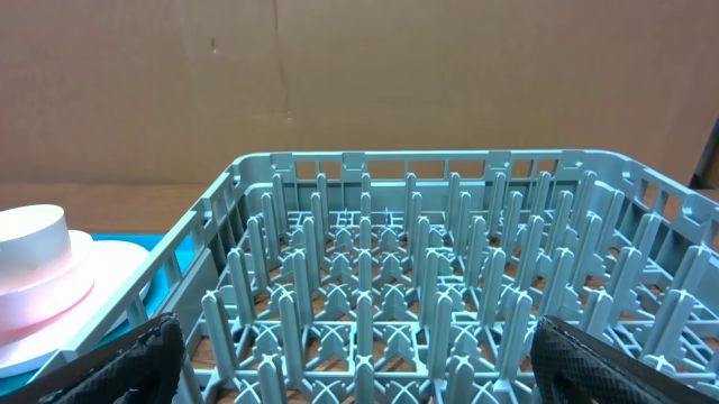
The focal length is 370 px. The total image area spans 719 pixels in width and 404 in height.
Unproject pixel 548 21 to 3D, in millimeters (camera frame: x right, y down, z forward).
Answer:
(264, -245, 496)

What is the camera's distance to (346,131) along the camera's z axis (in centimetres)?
59.1

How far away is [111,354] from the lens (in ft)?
0.23

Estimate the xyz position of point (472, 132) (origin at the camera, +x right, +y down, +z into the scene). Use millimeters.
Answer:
(184, -107, 577)

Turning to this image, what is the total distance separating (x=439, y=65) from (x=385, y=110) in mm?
102

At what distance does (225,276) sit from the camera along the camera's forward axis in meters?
0.38

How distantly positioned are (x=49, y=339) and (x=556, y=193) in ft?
1.89

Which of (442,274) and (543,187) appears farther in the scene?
(543,187)

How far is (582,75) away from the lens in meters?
0.53

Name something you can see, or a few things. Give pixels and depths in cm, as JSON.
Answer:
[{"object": "cup", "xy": [32, 229], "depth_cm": 32.4}]

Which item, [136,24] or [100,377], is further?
[136,24]

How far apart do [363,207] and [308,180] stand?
8.7cm

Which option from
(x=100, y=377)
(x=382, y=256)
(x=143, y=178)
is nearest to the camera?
(x=100, y=377)

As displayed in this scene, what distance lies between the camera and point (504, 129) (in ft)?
1.87

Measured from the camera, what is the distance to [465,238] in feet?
1.39

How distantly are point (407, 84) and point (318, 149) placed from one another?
0.18 metres

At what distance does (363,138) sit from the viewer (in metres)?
0.59

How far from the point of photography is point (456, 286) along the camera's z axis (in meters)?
0.38
